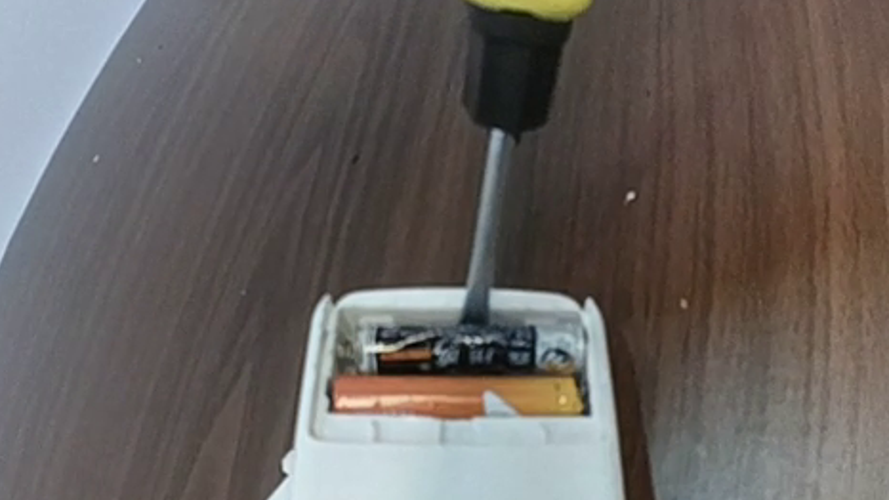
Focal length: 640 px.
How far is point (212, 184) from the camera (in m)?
0.262
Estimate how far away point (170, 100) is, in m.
0.356
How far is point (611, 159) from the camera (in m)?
0.146
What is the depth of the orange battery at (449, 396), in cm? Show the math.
Actual size ~ 4.2 cm
Endpoints: (332, 396), (580, 398)
Apparent size = sqrt((580 - 332)**2 + (398 - 396)**2) = 248 px
Depth = focal length * actual size / apparent size = 640 * 4.2 / 248 = 10.8 cm
